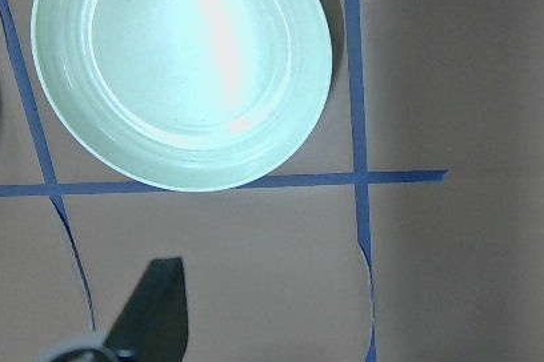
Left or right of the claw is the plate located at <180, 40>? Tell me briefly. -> Left, as far as I can tell.
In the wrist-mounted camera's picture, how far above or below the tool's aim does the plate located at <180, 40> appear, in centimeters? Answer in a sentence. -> It's 3.7 cm up.
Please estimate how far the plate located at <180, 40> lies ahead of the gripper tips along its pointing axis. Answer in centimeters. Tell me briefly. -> Close to 27.0 cm.
